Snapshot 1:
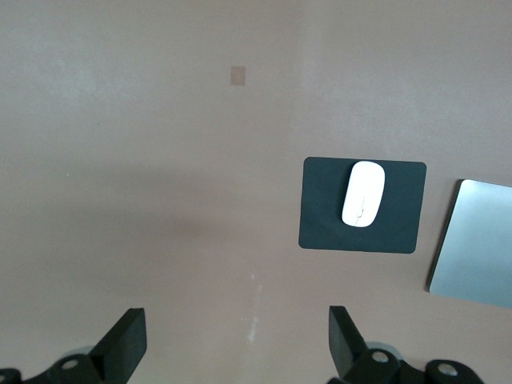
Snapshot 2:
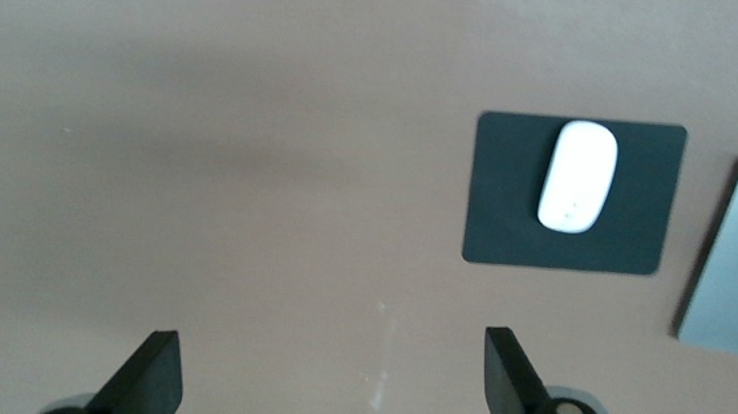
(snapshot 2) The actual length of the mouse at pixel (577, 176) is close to 114 millimeters.
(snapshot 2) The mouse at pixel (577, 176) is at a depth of 501 millimeters.
